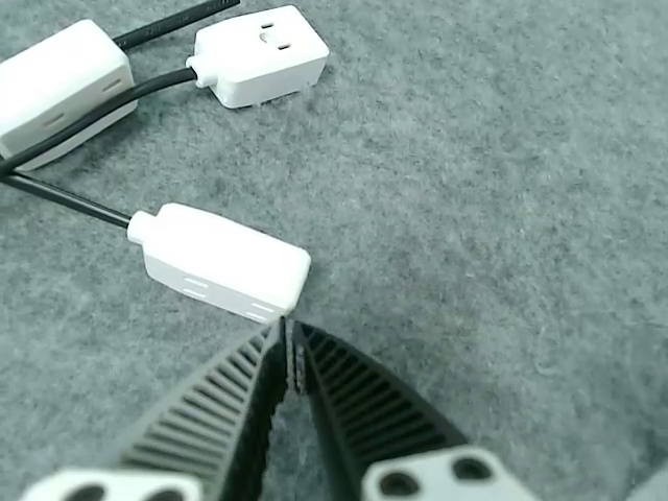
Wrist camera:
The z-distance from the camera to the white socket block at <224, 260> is 0.144 meters.
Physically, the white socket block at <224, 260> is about 0.058 meters in length.
